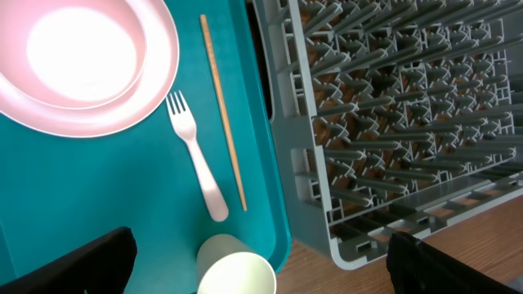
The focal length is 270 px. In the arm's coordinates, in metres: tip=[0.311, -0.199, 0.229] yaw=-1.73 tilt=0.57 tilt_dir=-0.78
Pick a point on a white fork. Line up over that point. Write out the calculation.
White fork: at (182, 119)
Where the gripper would land: (191, 175)
Error right in the image ≈ -0.011 m
Error up in the image ≈ 0.065 m
Image right, in the arm's axes = (cos(yaw), sin(yaw)) = (cos(-1.73), sin(-1.73)) = (-0.159, -0.987)
Image up, in the arm's axes = (-sin(yaw), cos(yaw)) = (0.987, -0.159)
Move = error right * image right + error up * image up = -0.011 * (-0.159, -0.987) + 0.065 * (0.987, -0.159) = (0.066, 0.001) m
Target = tip + move = (0.311, -0.199) + (0.066, 0.001) = (0.377, -0.198) m
Distance to move = sqrt(0.066^2 + 0.001^2) = 0.066 m
Already lined up (within 0.02 m)? 0.066 >= 0.02, so no
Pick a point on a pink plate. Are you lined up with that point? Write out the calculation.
Pink plate: at (87, 122)
Where the gripper would land: (191, 175)
Error right in the image ≈ -0.104 m
Error up in the image ≈ 0.057 m
Image right, in the arm's axes = (cos(yaw), sin(yaw)) = (cos(-1.73), sin(-1.73)) = (-0.159, -0.987)
Image up, in the arm's axes = (-sin(yaw), cos(yaw)) = (0.987, -0.159)
Move = error right * image right + error up * image up = -0.104 * (-0.159, -0.987) + 0.057 * (0.987, -0.159) = (0.073, 0.094) m
Target = tip + move = (0.311, -0.199) + (0.073, 0.094) = (0.384, -0.105) m
Distance to move = sqrt(0.073^2 + 0.094^2) = 0.119 m
Lined up (within 0.02 m)? 0.119 >= 0.02, so no
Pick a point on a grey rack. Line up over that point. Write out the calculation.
Grey rack: at (384, 86)
Where the gripper would land: (191, 175)
Error right in the image ≈ 0.271 m
Error up in the image ≈ 0.124 m
Image right, in the arm's axes = (cos(yaw), sin(yaw)) = (cos(-1.73), sin(-1.73)) = (-0.159, -0.987)
Image up, in the arm's axes = (-sin(yaw), cos(yaw)) = (0.987, -0.159)
Move = error right * image right + error up * image up = 0.271 * (-0.159, -0.987) + 0.124 * (0.987, -0.159) = (0.079, -0.287) m
Target = tip + move = (0.311, -0.199) + (0.079, -0.287) = (0.390, -0.486) m
Distance to move = sqrt(0.079^2 + (-0.287)^2) = 0.298 m
Already lined up (within 0.02 m)? 0.298 >= 0.02, so no
